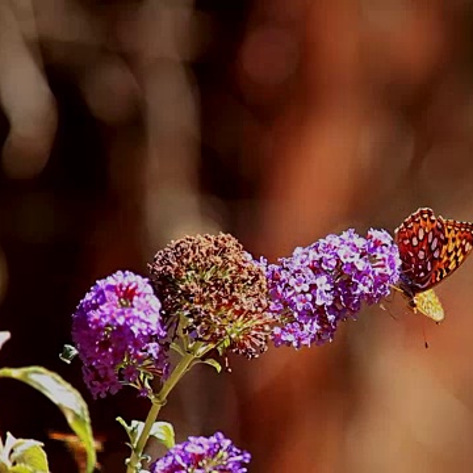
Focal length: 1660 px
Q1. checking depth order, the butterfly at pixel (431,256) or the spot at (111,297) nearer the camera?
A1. spot at (111,297)

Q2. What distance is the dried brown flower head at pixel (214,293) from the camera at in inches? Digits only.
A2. 23.8

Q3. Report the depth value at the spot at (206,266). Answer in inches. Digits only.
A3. 24.0

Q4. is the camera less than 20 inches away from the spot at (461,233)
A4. no

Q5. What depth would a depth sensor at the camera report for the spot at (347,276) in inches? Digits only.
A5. 24.7

